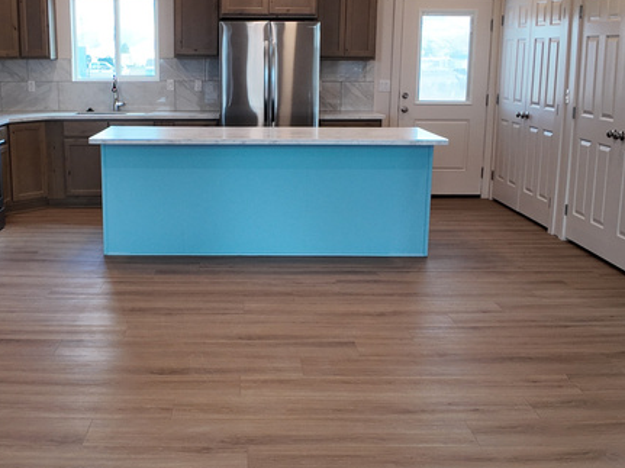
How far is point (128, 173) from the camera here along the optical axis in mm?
5443

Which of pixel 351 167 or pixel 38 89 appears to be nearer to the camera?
pixel 351 167

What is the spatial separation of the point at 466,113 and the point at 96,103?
12.2 ft

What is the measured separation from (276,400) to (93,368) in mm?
922

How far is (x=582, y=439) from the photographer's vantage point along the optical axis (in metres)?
3.21

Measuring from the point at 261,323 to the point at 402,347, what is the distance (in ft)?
2.60

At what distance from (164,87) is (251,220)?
2669mm

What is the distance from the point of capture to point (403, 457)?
2992 mm

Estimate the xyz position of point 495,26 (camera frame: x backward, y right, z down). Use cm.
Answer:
(-791, 179, -206)

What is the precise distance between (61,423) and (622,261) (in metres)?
4.03

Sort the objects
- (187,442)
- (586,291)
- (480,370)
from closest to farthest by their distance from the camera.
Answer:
(187,442) → (480,370) → (586,291)

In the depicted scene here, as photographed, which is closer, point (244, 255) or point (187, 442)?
point (187, 442)

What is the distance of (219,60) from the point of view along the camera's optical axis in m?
7.34

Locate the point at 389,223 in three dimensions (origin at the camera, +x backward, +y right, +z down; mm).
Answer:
(-5744, 542, -77)

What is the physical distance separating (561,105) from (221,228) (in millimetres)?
2988

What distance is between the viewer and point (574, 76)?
6232 millimetres

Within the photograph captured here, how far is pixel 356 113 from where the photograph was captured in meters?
7.80

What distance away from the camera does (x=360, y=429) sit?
3.19m

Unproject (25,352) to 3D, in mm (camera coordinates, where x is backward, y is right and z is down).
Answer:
(-3818, -1445, 597)

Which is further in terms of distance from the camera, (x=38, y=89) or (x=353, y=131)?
(x=38, y=89)

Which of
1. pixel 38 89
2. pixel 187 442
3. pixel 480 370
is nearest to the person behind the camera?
pixel 187 442

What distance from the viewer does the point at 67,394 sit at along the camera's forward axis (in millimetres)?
3373

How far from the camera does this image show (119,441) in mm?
2993
